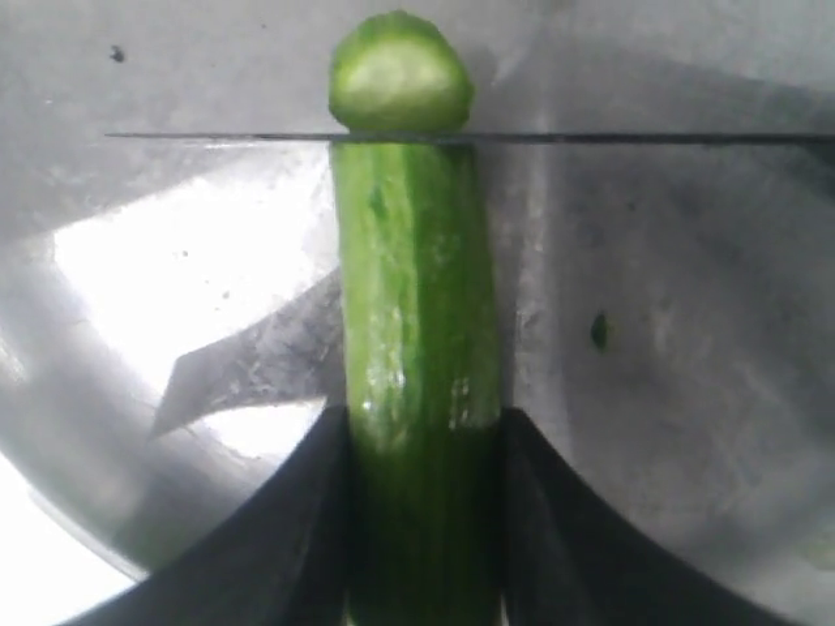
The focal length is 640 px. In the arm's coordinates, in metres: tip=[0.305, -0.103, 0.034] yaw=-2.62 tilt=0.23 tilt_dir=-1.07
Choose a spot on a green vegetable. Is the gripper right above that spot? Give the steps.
Green vegetable: pixel (418, 325)
Where the gripper would land: (424, 454)
Offset right in the picture ≈ -0.001 m
Offset up in the picture ≈ 0.028 m
Picture right, in the arm's axes = (cos(yaw), sin(yaw)) = (cos(-2.62), sin(-2.62)) = (-0.867, -0.498)
Picture up, in the arm's axes = (-sin(yaw), cos(yaw)) = (0.498, -0.867)
Move = offset right · picture right + offset up · picture up = -0.001 · (-0.867, -0.498) + 0.028 · (0.498, -0.867) = (0.015, -0.024) m
Target = tip + move = (0.305, -0.103) + (0.015, -0.024) = (0.320, -0.127) m
Length of the move = √(0.015² + (-0.024)²) = 0.028 m
Lined up (within 0.02 m)? 0.028 ≥ 0.02, so no
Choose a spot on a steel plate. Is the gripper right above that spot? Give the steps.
Steel plate: pixel (680, 391)
Where the gripper would land: (424, 454)
Offset right in the picture ≈ 0.052 m
Offset up in the picture ≈ 0.008 m
Picture right, in the arm's axes = (cos(yaw), sin(yaw)) = (cos(-2.62), sin(-2.62)) = (-0.867, -0.498)
Picture up, in the arm's axes = (-sin(yaw), cos(yaw)) = (0.498, -0.867)
Move = offset right · picture right + offset up · picture up = 0.052 · (-0.867, -0.498) + 0.008 · (0.498, -0.867) = (-0.041, -0.033) m
Target = tip + move = (0.305, -0.103) + (-0.041, -0.033) = (0.264, -0.136) m
Length of the move = √((-0.041)² + (-0.033)²) = 0.053 m
Lined up (within 0.02 m)? 0.053 ≥ 0.02, so no
